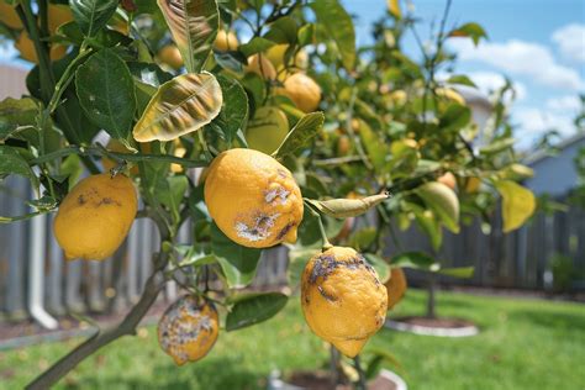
Tell me the distance from the viewpoint to the lemon stem located at (320, 227). Use a full sentence.
Answer:
The distance between the lens and the lemon stem located at (320, 227) is 29.6 inches.
Determine the distance from the green leaf located at (107, 93) to the surface at (435, 172). Use a full sentence.
Answer:
The green leaf located at (107, 93) and the surface at (435, 172) are 19.0 inches apart.
Quick one: depth of the ripe lemon located at (343, 299)? Use a full sentence.
Answer:
From the lens, the ripe lemon located at (343, 299) is about 28.7 inches away.
Judge whether the green leaf located at (107, 93) lies more than 70 inches away from the camera.
Answer:
Nope
How far is the yellowing leaf located at (180, 107) away from the ripe lemon located at (343, 299)? Use a full sentence.
Answer:
Going straight from the yellowing leaf located at (180, 107) to the ripe lemon located at (343, 299) covers 7.9 inches.
For the surface at (435, 172) and the surface at (93, 214), which is farther from the camera? Use a full sentence.
Answer:
Ranking the surface at (435, 172) and the surface at (93, 214) by depth, the farther comes out as the surface at (435, 172).
